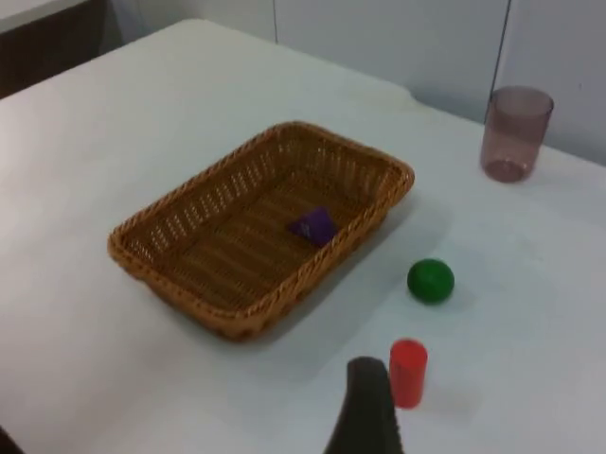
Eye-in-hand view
Suppose the frame gets spun around a half turn. Would the cup then be to the left or right of the red cylinder at (409, 354)?
Answer: Left.
If this photo were mirrored top-to-bottom, would the purple block at (316, 226) appear on the left or right of the cup?
Answer: Left.
Reading the picture upward from its lower edge, which comes last, the cup or the green ball?
Answer: The cup.
If the purple block at (316, 226) were spun around to face directly toward the green ball, which side of the picture would it be facing, right or left?
Answer: Right.
Once the photo is flipped left to right, which side of the frame holds the green ball, right or left?
Answer: Left.
